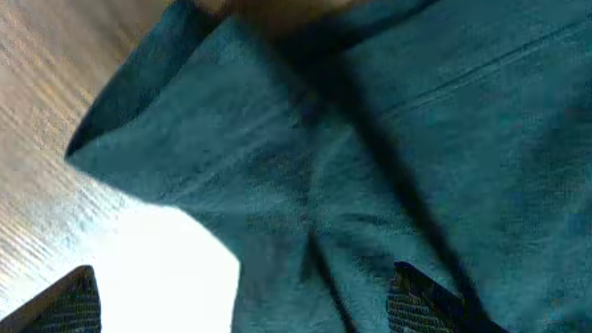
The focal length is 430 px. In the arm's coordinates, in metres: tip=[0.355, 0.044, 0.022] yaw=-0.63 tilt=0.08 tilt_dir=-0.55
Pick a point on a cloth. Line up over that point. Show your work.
Cloth: pixel (206, 122)
Going straight down, the gripper lands at: (235, 214)
Gap right in the picture ~ -0.007 m
Gap up in the picture ~ 0.031 m
Picture right, in the arm's axes = (cos(yaw), sin(yaw)) = (cos(-0.63), sin(-0.63)) = (0.808, -0.589)
Picture up, in the arm's axes = (-sin(yaw), cos(yaw)) = (0.589, 0.808)
Move = gap right * picture right + gap up * picture up = -0.007 * (0.808, -0.589) + 0.031 * (0.589, 0.808) = (0.013, 0.029) m
Goal = tip + move = (0.355, 0.044) + (0.013, 0.029) = (0.368, 0.073) m
Length of the move = sqrt(0.013**2 + 0.029**2) = 0.032 m
Lined up before moving (within 0.02 m)? 0.032 >= 0.02, so no
